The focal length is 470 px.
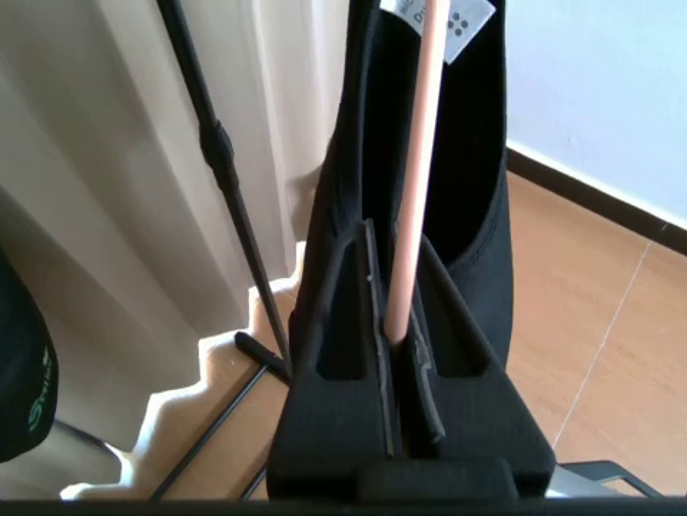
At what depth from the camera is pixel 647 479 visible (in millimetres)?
1015

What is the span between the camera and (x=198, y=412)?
3.795 feet

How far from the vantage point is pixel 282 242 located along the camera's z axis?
1.178 m

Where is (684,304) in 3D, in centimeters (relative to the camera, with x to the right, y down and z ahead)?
(92.8, 12.7, 125.4)

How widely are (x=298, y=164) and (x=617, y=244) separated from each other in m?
1.000

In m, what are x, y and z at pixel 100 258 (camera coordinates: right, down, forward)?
(-0.375, 0.001, 0.721)

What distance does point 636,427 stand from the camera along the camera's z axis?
1.078 metres

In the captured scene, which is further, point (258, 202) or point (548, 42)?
point (548, 42)

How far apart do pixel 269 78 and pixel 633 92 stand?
97.0 cm

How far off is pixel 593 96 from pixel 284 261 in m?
0.968

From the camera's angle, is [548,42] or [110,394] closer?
[110,394]

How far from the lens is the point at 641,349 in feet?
3.901

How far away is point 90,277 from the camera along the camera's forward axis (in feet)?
2.373

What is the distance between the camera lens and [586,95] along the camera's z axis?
129.7 centimetres

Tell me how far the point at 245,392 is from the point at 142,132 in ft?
2.406

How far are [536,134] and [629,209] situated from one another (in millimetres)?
366

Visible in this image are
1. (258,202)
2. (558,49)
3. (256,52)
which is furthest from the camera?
(558,49)

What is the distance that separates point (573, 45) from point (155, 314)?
4.064 ft

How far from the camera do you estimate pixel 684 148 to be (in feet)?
3.913

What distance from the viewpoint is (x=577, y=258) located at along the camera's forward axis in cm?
136.7

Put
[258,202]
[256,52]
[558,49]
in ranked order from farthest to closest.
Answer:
[558,49] > [258,202] > [256,52]

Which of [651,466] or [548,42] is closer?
[651,466]

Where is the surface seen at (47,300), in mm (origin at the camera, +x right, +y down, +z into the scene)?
(-433, 62, 682)
